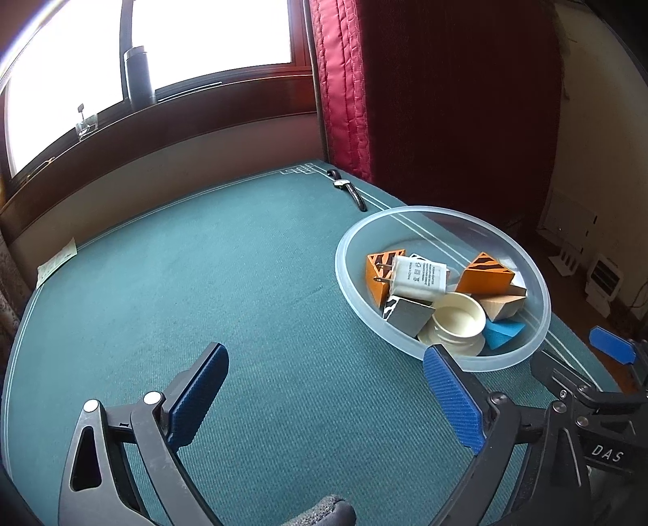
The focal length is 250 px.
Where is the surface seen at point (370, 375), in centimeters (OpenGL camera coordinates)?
(3.4, -7.6, -17.3)

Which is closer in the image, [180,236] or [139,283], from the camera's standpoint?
[139,283]

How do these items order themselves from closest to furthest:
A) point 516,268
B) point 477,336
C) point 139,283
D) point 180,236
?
point 477,336 < point 516,268 < point 139,283 < point 180,236

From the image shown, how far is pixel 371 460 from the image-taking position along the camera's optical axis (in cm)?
12.5

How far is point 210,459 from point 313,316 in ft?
0.491

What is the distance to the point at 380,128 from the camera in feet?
1.268

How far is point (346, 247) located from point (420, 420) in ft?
0.549

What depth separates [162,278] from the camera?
26.8 centimetres

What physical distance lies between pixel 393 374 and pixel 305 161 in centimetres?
55.0

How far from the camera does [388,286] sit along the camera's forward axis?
20.7cm

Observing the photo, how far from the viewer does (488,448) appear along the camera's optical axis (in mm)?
42

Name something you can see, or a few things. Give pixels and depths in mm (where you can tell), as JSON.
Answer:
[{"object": "white charger", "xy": [419, 277], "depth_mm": 182}, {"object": "paper slip", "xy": [56, 263]}, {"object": "dark bottle", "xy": [140, 76]}, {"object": "clear plastic bowl", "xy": [339, 259]}, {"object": "orange striped wedge", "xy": [483, 275], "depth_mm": 188}, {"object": "wristwatch", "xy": [350, 187], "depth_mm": 390}]

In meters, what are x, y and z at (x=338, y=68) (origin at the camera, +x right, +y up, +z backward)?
(0.029, 0.405, -0.366)

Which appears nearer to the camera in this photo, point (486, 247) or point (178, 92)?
point (486, 247)

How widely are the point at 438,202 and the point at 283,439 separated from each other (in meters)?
0.582

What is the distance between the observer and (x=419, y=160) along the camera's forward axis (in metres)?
0.453

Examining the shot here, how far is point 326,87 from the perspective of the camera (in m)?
0.427

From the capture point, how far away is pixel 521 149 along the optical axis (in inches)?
24.96
